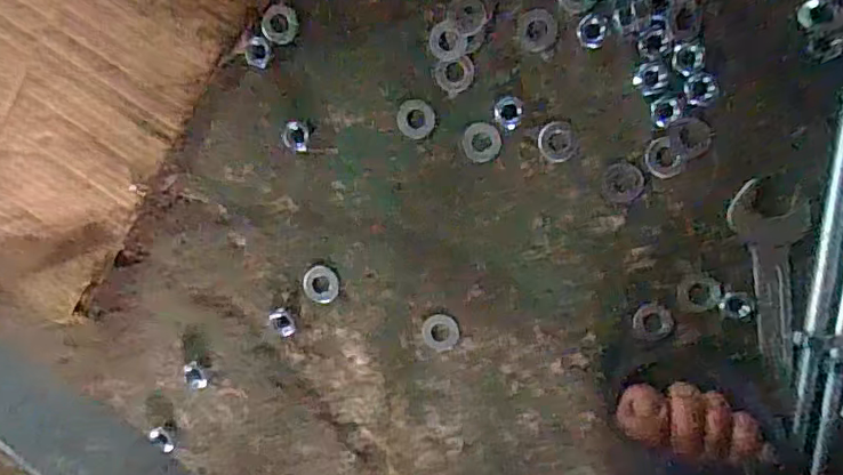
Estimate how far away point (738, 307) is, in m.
0.419
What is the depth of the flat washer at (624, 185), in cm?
42.6
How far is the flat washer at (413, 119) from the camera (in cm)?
43.8
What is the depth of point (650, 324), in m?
0.430
